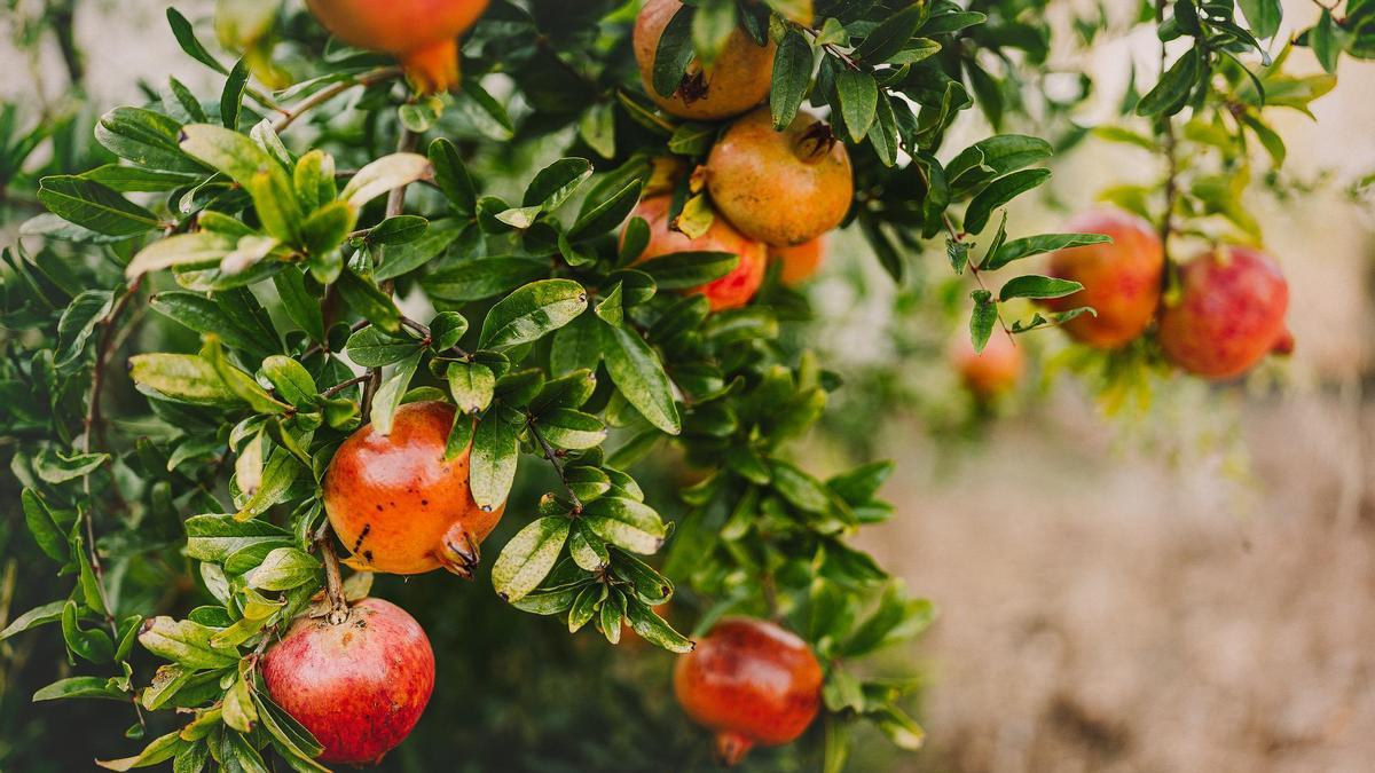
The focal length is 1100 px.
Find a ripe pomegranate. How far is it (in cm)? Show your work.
Location: (406, 497)
Edges: (370, 424), (456, 574)
Size in pixels = √((456 - 370)² + (574 - 424)²) = 173 px
Real size ≈ 7.7 cm
Depth = focal length × real size / size in pixels = 1100 × 7.7 / 173 = 49.0 cm
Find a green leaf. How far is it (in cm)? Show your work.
Location: (482, 278)
Edges: (421, 285), (548, 267)
Size in pixels = √((548 - 421)² + (285 - 267)²) = 128 px
Real size ≈ 6.4 cm
Depth = focal length × real size / size in pixels = 1100 × 6.4 / 128 = 55.0 cm
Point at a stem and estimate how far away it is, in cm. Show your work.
Location: (331, 94)
Edges: (273, 124), (398, 66)
Size in pixels = √((398 - 273)² + (124 - 66)²) = 138 px
Real size ≈ 7.4 cm
Depth = focal length × real size / size in pixels = 1100 × 7.4 / 138 = 59.0 cm
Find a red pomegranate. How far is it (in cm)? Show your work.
Location: (353, 679)
Edges: (268, 691), (433, 669)
Size in pixels = √((433 - 268)² + (691 - 669)²) = 166 px
Real size ≈ 7.5 cm
Depth = focal length × real size / size in pixels = 1100 × 7.5 / 166 = 49.7 cm
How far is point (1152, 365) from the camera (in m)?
0.839
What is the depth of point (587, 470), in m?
0.505
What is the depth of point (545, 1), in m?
0.655
